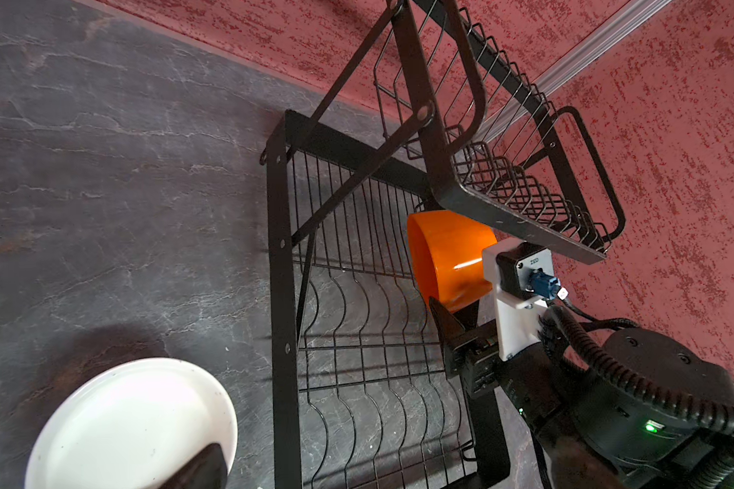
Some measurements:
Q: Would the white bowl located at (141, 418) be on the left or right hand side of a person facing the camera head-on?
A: right
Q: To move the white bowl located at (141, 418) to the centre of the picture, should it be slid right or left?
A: right
